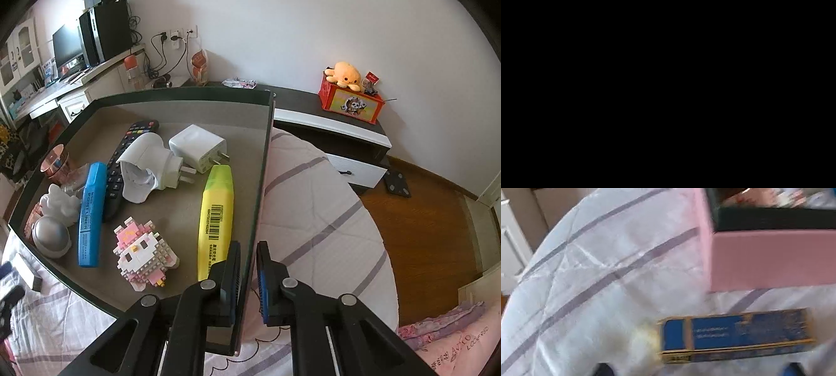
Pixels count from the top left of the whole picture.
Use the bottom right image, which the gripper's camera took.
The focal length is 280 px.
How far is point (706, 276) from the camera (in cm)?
16.9
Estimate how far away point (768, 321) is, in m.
0.136
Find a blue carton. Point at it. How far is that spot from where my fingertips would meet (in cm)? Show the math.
Where the fingertips would meet: at (695, 366), depth ≈ 13.1 cm
Blue carton: at (739, 336), depth ≈ 13.1 cm
Forward = object depth - fingertip depth = 13.1 - 13.1 = 0.0 cm
Right of the fingertips ≈ 2.1 cm
Down from the fingertips ≈ -1.5 cm
Distance = √(forward² + right² + down²) = √(0.0² + 2.1² + (-1.5)²) = 2.6 cm
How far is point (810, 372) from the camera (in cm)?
13.2
